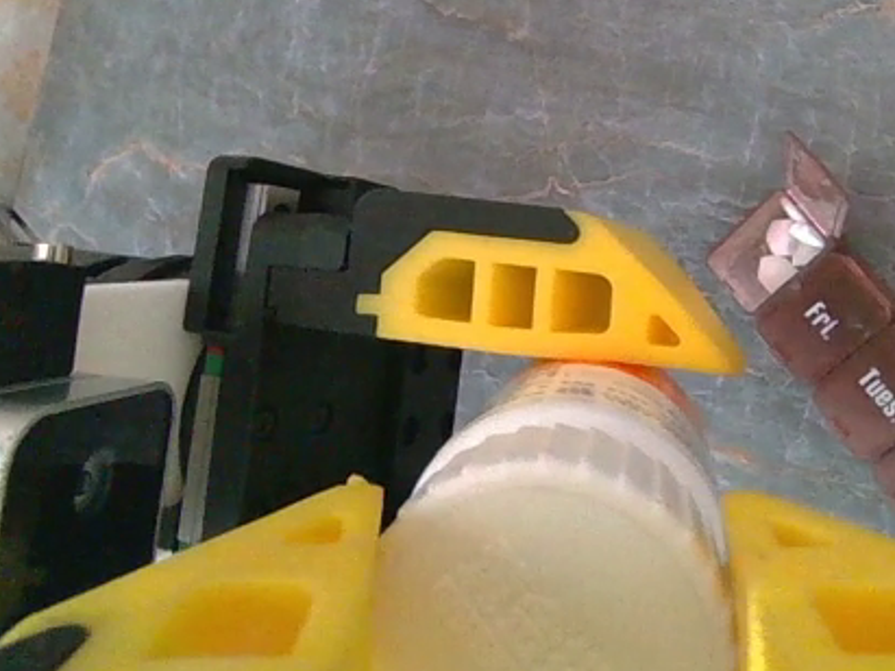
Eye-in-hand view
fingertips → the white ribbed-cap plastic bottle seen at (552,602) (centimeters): 1.5
